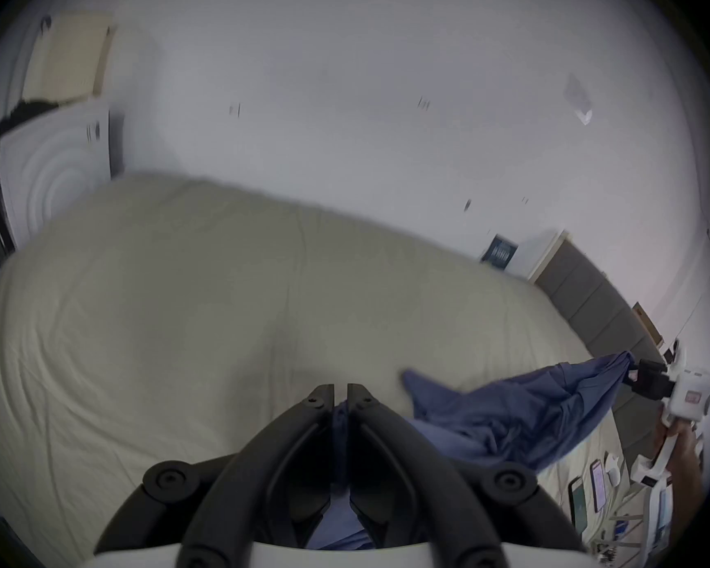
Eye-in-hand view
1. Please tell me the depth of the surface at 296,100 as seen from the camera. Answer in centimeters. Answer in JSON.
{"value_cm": 63.6}
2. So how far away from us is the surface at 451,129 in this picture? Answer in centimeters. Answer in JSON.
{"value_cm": 70.4}
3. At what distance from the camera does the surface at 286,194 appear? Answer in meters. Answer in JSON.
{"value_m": 0.836}
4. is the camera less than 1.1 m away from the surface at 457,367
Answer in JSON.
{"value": true}
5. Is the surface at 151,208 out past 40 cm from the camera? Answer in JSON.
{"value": true}
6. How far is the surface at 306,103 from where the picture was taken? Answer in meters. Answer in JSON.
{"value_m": 0.645}
